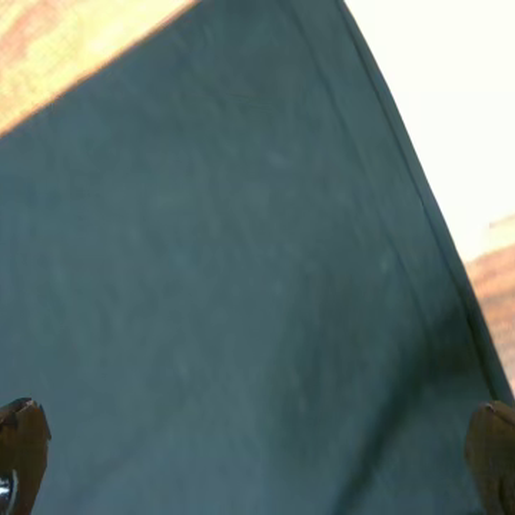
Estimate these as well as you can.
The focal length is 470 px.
Question: Robot, how far forward along the gripper's pointing direction is the garment seen at (172, 269) from your fingertips (cm)? Return JSON.
Answer: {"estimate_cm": 14.4}

Question: Work out how far left or right the garment seen at (172, 269) is from the claw. Use cm. Return JSON. Positive means right.
Answer: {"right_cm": -4.4}

